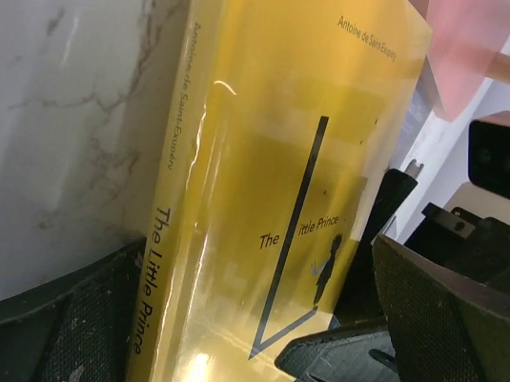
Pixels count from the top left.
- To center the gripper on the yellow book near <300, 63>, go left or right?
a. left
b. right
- b
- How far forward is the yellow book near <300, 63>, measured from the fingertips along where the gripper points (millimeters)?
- 24 mm
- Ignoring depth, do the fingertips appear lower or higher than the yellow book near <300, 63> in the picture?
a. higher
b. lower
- b
